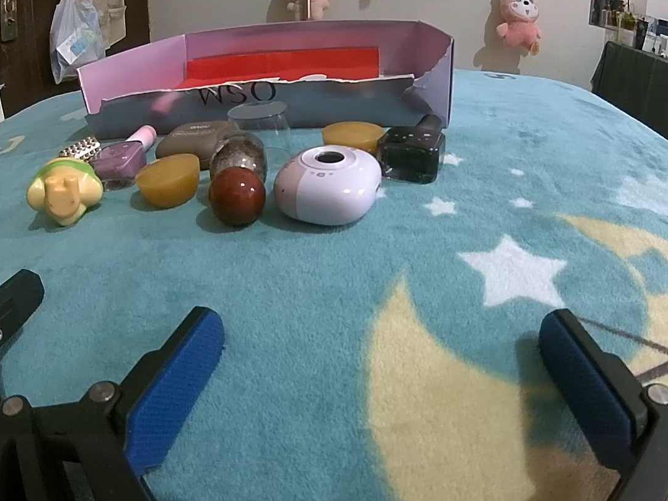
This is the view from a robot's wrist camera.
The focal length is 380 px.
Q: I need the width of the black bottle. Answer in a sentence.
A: My estimate is 3.6 cm.
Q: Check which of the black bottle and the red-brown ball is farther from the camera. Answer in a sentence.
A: I think the black bottle.
